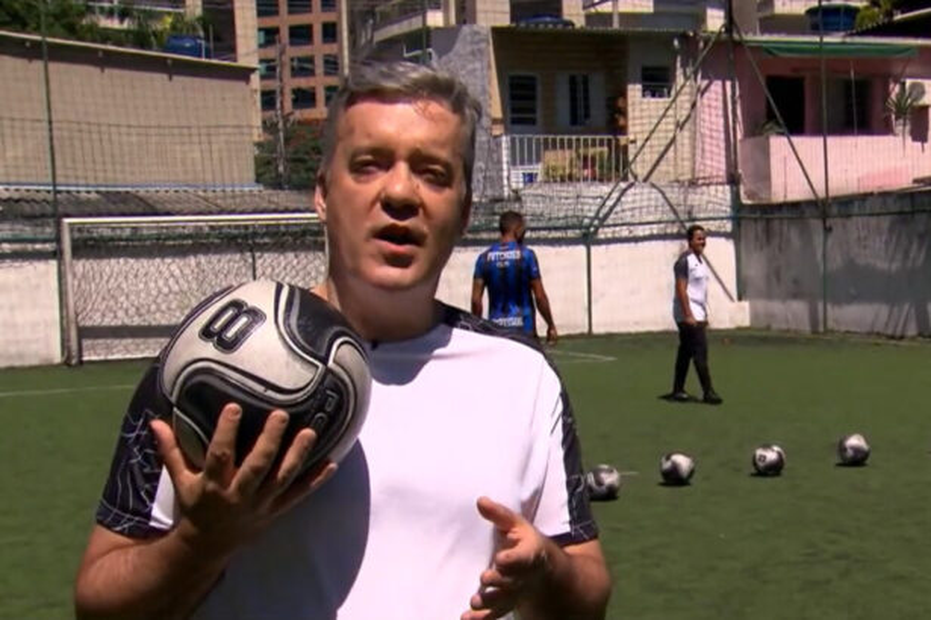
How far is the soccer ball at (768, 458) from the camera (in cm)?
938.3
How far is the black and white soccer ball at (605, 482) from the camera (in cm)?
858.6
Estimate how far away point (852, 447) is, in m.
9.766
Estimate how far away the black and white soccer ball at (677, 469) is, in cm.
909.4
